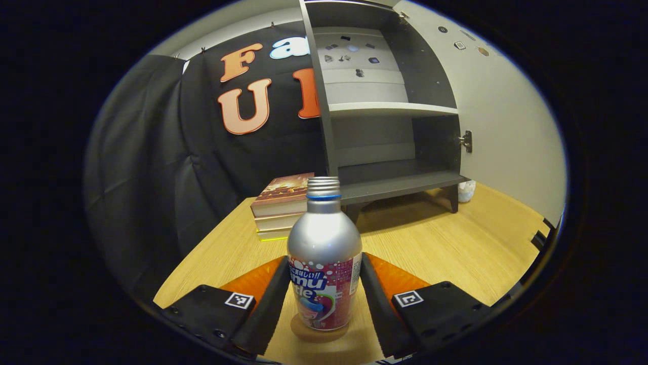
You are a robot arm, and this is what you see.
Which one is less deep in the scene, pixel column 244, row 126 or pixel column 427, row 217?
[A] pixel column 427, row 217 [B] pixel column 244, row 126
A
What's the distance from my viewpoint to pixel column 263, row 225?
[A] 43 cm [B] 81 cm
A
So is pixel column 339, row 84 further from the camera than 90 cm, would you say?
[A] Yes [B] No
B
Is pixel column 371, row 263 at less than 7 cm from the camera?
[A] No [B] Yes
A
Farther one, pixel column 354, row 258 or pixel column 215, row 117?
[A] pixel column 354, row 258 [B] pixel column 215, row 117
B
Measure how far pixel column 371, row 263 and pixel column 244, row 126 are from each other.
[A] 87 cm [B] 59 cm [C] 129 cm [D] 40 cm
A
What is the Euclidean distance between pixel column 354, row 258 and pixel column 263, row 225?
[A] 38 cm [B] 8 cm [C] 17 cm [D] 83 cm
A
